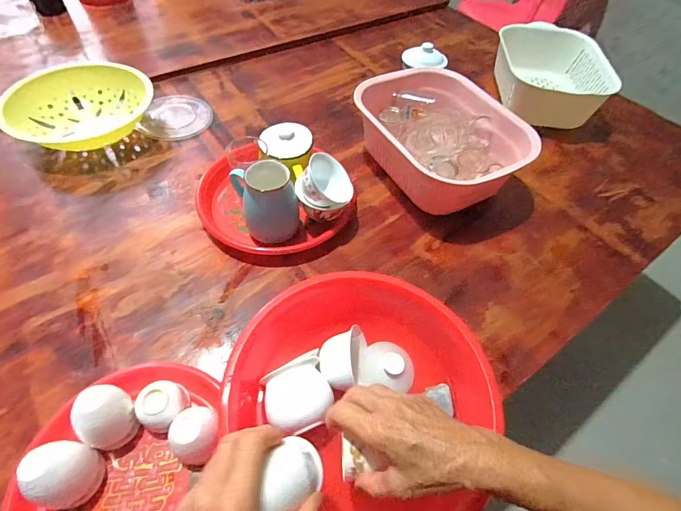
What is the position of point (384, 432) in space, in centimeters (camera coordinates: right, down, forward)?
(3.5, 13.8, 29.1)

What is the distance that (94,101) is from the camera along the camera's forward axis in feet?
2.487

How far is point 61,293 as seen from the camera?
1.702 ft

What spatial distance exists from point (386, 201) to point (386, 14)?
0.747 meters

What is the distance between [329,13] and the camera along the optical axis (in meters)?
1.064

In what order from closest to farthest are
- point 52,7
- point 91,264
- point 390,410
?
point 390,410 < point 91,264 < point 52,7

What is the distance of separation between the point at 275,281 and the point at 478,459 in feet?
1.161

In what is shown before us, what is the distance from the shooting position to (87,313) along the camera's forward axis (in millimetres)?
503

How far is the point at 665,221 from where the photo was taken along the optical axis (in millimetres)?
676

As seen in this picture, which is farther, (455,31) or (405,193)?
(455,31)

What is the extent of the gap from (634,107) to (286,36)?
865mm

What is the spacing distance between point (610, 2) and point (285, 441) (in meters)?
1.920

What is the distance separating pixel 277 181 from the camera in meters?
0.547

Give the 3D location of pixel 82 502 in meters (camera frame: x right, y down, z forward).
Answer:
(-0.257, 0.246, 0.371)

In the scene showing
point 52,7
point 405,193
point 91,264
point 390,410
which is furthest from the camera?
point 52,7

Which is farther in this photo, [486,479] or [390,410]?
[390,410]

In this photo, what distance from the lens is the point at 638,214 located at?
67.7 cm

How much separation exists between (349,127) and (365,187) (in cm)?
17.9

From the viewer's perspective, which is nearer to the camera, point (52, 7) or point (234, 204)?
point (234, 204)

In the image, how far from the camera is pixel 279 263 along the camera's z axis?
0.569 metres

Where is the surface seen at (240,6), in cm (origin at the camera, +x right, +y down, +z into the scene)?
(-27.7, -68.9, 103.1)

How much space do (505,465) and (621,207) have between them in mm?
588

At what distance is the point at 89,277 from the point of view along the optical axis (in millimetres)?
538
